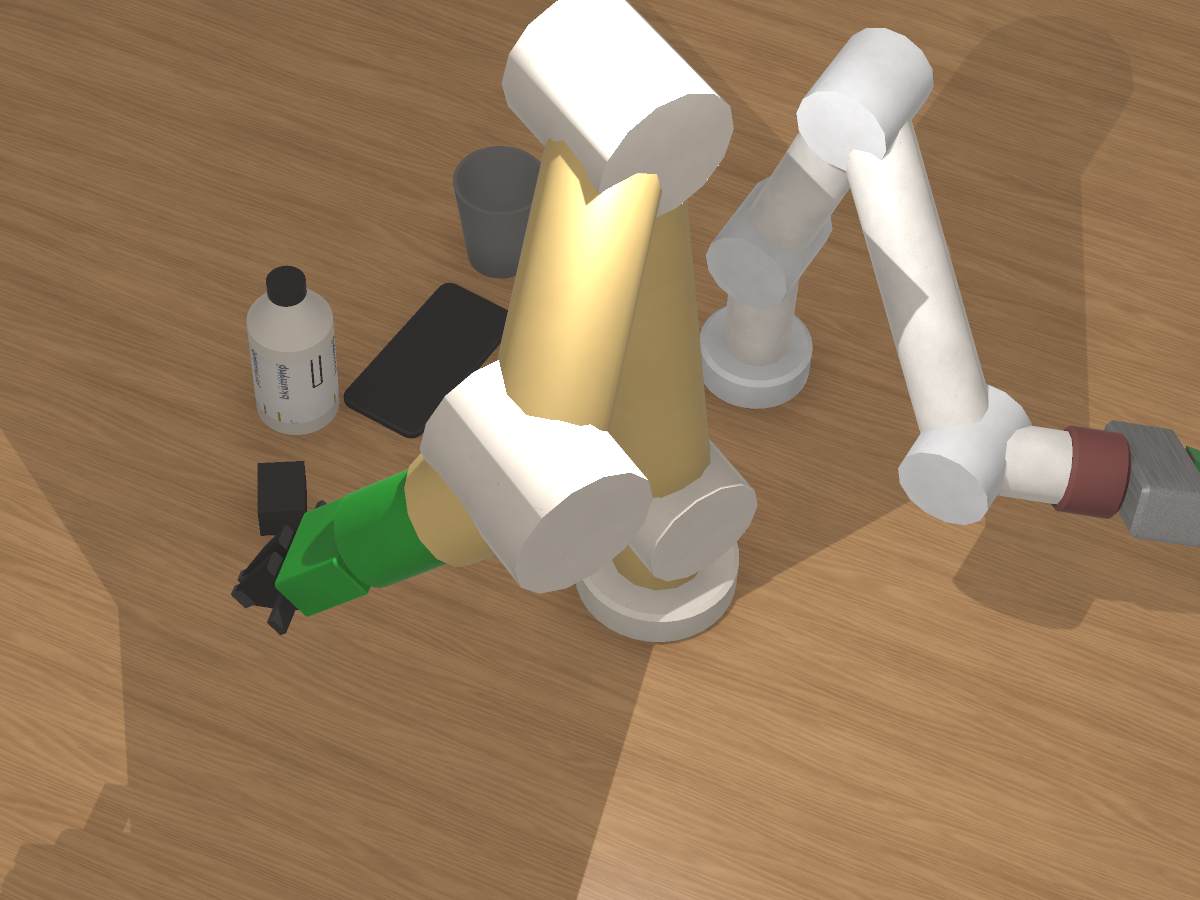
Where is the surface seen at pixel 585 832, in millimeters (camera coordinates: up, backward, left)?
(-271, -1730, 10)

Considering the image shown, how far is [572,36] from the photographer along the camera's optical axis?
1.40 meters

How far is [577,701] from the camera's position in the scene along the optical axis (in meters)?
1.80

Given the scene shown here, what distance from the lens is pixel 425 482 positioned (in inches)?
55.76

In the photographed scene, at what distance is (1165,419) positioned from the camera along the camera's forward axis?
197.9 cm

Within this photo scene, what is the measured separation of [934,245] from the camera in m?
1.71

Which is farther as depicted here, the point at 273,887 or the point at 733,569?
the point at 733,569

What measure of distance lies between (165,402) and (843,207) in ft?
1.98

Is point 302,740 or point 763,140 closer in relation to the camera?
point 302,740

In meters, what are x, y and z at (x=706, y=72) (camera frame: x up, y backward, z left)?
(0.341, -2.207, -0.096)

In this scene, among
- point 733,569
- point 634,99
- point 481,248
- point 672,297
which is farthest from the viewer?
point 481,248

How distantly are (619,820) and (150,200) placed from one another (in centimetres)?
71.3

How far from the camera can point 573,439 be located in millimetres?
1370

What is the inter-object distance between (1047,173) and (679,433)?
25.02 inches

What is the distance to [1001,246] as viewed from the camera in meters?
2.09

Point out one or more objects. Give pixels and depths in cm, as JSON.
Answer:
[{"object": "phone", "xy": [427, 359], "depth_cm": 197.9}, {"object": "cup", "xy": [495, 206], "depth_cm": 205.6}]

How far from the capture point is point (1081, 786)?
1767 mm

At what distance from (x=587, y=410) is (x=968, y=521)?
0.44m
